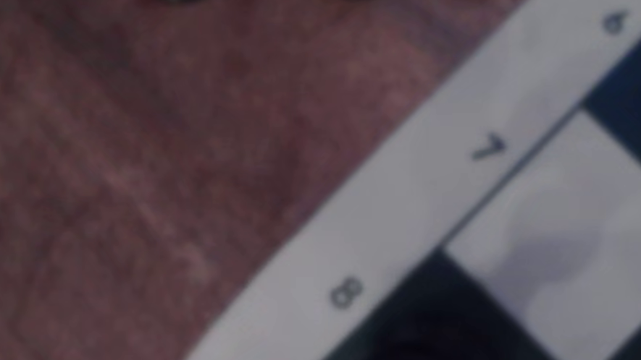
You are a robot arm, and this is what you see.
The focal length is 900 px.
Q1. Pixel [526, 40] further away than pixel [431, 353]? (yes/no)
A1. yes

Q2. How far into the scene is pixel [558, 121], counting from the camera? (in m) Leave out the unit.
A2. 0.161

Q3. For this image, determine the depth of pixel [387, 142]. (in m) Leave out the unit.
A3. 0.167

